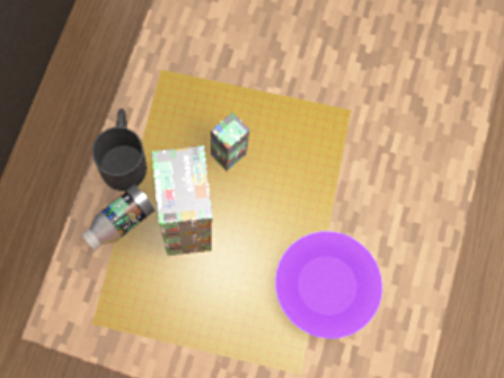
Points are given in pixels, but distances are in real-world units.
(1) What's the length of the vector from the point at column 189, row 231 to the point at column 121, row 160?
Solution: 8.7 in
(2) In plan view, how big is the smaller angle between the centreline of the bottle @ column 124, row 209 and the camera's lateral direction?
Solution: 41 degrees
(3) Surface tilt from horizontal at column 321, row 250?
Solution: 25 degrees
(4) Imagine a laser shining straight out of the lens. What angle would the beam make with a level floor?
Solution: 75 degrees
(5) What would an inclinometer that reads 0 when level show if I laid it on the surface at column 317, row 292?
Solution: 0 degrees
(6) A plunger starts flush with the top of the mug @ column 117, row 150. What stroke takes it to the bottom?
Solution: 3.1 in
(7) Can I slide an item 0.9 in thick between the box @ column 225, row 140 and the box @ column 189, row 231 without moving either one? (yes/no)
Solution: yes
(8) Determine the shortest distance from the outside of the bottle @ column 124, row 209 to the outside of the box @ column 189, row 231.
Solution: 0.4 in
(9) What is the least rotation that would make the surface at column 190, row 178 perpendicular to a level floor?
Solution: 90 degrees
